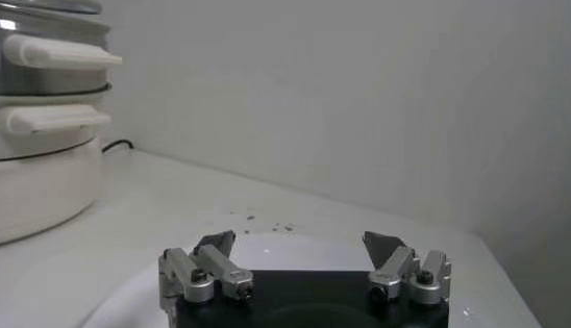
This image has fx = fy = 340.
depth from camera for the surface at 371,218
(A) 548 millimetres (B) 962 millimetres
(A) 548 millimetres
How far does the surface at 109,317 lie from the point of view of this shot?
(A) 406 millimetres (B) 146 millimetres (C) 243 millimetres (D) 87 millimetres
(C) 243 millimetres
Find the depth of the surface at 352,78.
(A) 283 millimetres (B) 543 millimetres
(B) 543 millimetres
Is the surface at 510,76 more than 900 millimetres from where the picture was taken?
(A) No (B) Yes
(A) No
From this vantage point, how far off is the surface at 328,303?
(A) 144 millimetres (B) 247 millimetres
(A) 144 millimetres
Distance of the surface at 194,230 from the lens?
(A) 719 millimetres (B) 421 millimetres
(B) 421 millimetres
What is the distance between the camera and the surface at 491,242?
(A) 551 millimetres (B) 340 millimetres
(A) 551 millimetres
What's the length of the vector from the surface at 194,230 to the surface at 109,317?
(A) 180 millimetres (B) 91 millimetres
(A) 180 millimetres
